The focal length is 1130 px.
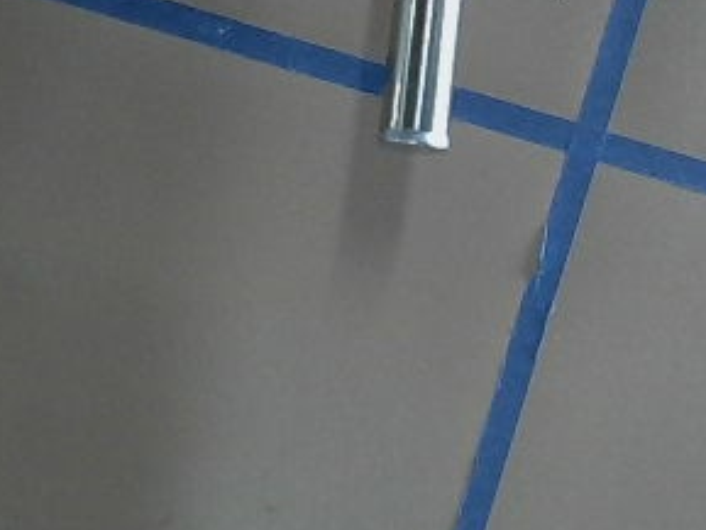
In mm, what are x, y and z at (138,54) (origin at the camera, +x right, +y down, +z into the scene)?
(-65, -64, 342)

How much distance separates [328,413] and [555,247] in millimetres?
88

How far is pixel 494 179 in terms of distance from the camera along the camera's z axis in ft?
1.146

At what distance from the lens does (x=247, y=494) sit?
357 mm

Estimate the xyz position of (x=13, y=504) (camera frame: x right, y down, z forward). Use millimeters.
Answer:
(-103, 73, 356)

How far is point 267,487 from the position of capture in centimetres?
35.7

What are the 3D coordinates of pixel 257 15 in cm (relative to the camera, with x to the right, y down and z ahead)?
(-2.9, -7.6, 34.2)

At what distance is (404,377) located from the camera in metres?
0.355

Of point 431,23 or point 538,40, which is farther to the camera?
point 538,40

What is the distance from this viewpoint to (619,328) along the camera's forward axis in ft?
1.165

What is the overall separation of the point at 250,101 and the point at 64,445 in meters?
0.120

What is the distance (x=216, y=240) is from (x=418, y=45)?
0.318 feet

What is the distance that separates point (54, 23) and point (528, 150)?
0.489 ft

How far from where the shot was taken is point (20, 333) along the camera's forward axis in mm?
350

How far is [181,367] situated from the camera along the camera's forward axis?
35.3cm

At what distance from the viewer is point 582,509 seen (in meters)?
0.361

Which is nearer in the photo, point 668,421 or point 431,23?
point 431,23

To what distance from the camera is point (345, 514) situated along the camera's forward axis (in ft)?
1.177

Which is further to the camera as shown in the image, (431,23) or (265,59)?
(265,59)

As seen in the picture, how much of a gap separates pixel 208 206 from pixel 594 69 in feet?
0.416

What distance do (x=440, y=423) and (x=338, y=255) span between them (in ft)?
0.204
